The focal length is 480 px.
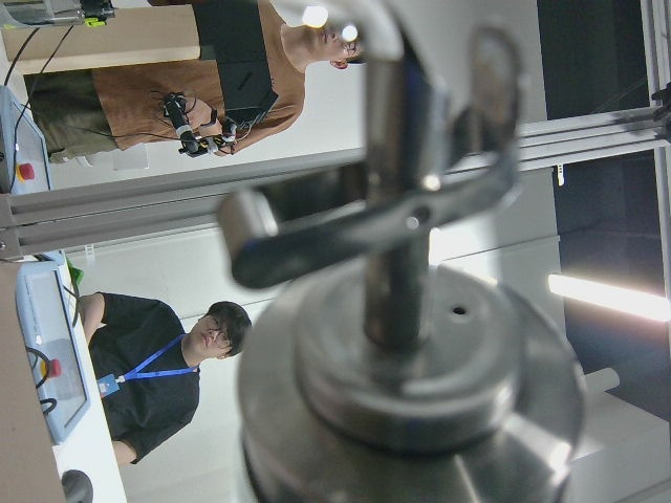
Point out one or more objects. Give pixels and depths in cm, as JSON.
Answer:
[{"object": "cap", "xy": [409, 378], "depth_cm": 13.0}]

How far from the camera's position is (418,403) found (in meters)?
0.124

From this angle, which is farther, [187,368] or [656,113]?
[187,368]

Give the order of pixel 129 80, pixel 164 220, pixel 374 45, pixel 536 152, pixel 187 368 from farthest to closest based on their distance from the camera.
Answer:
pixel 187 368 → pixel 129 80 → pixel 536 152 → pixel 164 220 → pixel 374 45

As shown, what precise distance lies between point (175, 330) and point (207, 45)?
1.072 metres

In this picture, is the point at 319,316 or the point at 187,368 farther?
the point at 187,368

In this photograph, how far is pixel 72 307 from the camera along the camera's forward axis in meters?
1.079

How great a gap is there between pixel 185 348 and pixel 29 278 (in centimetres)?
105.5

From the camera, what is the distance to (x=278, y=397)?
13.7 cm

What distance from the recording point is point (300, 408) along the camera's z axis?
0.440 ft

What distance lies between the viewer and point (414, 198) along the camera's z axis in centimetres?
12.3

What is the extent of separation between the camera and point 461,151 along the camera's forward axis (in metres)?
0.166

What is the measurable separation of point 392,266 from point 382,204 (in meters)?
0.017

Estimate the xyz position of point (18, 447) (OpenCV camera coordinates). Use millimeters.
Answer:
(-303, 189, 459)

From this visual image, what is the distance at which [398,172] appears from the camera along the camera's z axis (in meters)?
0.121

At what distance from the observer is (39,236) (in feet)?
1.611

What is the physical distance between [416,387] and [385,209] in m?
0.048

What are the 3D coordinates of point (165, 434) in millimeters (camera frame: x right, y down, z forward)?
(-598, 643, 1689)
